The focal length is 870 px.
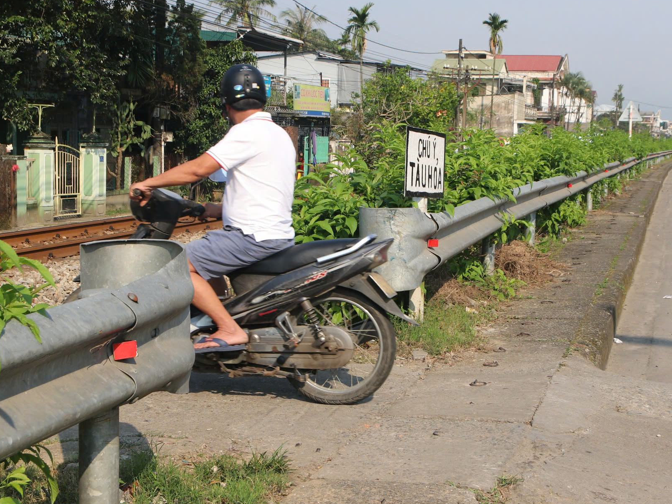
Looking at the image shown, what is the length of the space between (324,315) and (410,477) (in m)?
1.46

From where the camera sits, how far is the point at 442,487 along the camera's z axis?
3.29 meters

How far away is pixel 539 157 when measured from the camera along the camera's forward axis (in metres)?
12.0

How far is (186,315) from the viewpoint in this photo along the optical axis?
2.85m

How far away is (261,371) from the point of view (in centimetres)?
464

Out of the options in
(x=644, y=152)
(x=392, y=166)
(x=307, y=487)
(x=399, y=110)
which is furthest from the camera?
(x=644, y=152)

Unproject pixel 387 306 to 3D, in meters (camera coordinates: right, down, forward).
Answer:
(0.28, 0.29, 4.68)

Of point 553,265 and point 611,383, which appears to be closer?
point 611,383

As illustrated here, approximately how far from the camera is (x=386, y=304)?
4.68 metres

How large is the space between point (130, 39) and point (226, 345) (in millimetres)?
23353

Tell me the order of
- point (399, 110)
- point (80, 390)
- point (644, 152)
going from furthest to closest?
point (644, 152)
point (399, 110)
point (80, 390)

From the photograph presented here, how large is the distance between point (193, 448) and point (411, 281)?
2221mm

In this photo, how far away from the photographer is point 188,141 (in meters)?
30.5

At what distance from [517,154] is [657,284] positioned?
220cm

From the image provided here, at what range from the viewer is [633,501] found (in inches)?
137

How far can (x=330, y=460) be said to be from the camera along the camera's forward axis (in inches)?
145

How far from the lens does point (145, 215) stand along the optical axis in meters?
4.59

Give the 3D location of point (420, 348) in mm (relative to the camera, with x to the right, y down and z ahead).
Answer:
(565, 644, 5819)

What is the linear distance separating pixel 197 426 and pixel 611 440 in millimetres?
1986

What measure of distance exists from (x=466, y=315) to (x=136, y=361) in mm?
4396

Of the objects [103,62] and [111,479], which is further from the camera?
[103,62]

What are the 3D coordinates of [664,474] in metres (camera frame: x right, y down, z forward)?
(1.45, 0.98, 3.83)

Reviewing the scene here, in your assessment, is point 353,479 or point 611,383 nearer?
point 353,479
